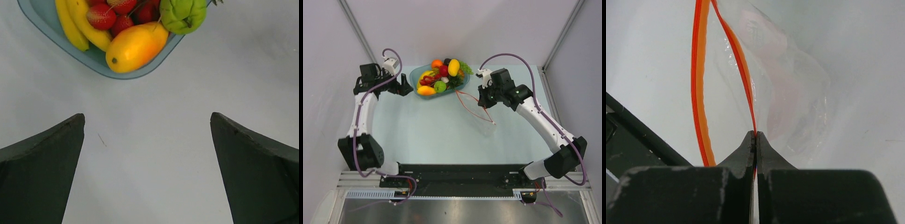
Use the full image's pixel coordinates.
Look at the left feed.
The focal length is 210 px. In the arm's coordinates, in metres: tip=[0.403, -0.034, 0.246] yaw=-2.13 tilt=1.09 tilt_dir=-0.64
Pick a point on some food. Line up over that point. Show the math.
Food: pixel (131, 9)
Spot straight below the gripper: (127, 125)
Error right in the picture: about 0.002 m
Error up in the picture: about 0.180 m
Picture right, in the arm's axes = (cos(yaw), sin(yaw)) = (cos(-2.13), sin(-2.13)) = (-0.531, -0.848)
Picture up, in the arm's axes = (-sin(yaw), cos(yaw)) = (0.848, -0.531)
Move = error right * picture right + error up * picture up = 0.002 * (-0.531, -0.848) + 0.180 * (0.848, -0.531) = (0.152, -0.097) m
Target = tip + move = (0.403, -0.034) + (0.152, -0.097) = (0.555, -0.131) m
Distance to move = sqrt(0.152^2 + (-0.097)^2) = 0.180 m
Lined up already (within 0.02 m)? 0.180 >= 0.02, so no
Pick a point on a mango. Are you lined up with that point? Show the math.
Mango: pixel (137, 47)
Spot straight below the gripper: (127, 125)
Error right in the picture: about 0.007 m
Error up in the picture: about 0.105 m
Picture right, in the arm's axes = (cos(yaw), sin(yaw)) = (cos(-2.13), sin(-2.13)) = (-0.531, -0.848)
Picture up, in the arm's axes = (-sin(yaw), cos(yaw)) = (0.848, -0.531)
Move = error right * picture right + error up * picture up = 0.007 * (-0.531, -0.848) + 0.105 * (0.848, -0.531) = (0.085, -0.062) m
Target = tip + move = (0.403, -0.034) + (0.085, -0.062) = (0.488, -0.096) m
Distance to move = sqrt(0.085^2 + (-0.062)^2) = 0.105 m
Lined up (within 0.02 m)? 0.105 >= 0.02, so no
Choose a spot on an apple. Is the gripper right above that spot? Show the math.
Apple: pixel (182, 8)
Spot straight below the gripper: (127, 125)
Error right in the picture: about 0.070 m
Error up in the picture: about 0.159 m
Picture right, in the arm's axes = (cos(yaw), sin(yaw)) = (cos(-2.13), sin(-2.13)) = (-0.531, -0.848)
Picture up, in the arm's axes = (-sin(yaw), cos(yaw)) = (0.848, -0.531)
Move = error right * picture right + error up * picture up = 0.070 * (-0.531, -0.848) + 0.159 * (0.848, -0.531) = (0.098, -0.144) m
Target = tip + move = (0.403, -0.034) + (0.098, -0.144) = (0.501, -0.178) m
Distance to move = sqrt(0.098^2 + (-0.144)^2) = 0.174 m
Lined up (within 0.02 m)? 0.174 >= 0.02, so no
